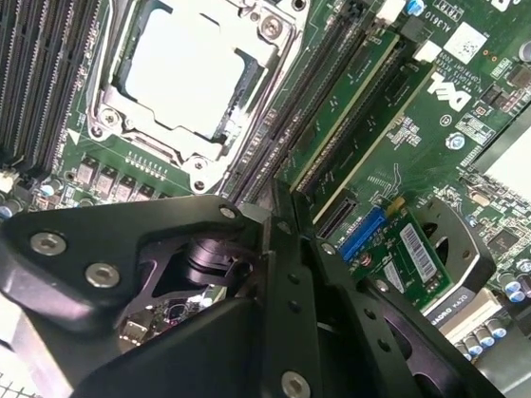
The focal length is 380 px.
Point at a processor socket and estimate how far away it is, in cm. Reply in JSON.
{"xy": [202, 63], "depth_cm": 15.7}
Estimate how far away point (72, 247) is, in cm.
7.5
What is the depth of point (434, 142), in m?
0.174
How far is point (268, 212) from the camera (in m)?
0.143
